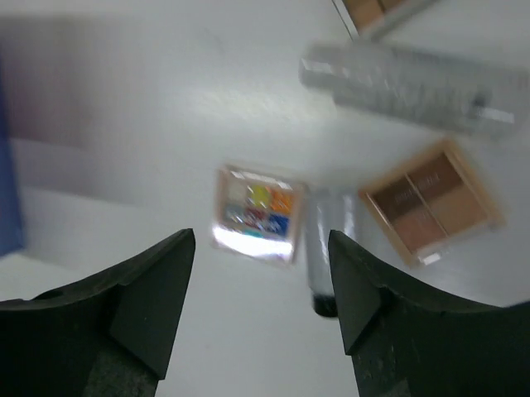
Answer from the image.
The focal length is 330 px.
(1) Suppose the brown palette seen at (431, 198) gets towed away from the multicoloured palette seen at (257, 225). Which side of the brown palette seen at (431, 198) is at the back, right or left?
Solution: Left.
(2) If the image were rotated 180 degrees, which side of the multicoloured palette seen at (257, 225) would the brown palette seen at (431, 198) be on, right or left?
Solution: Left.
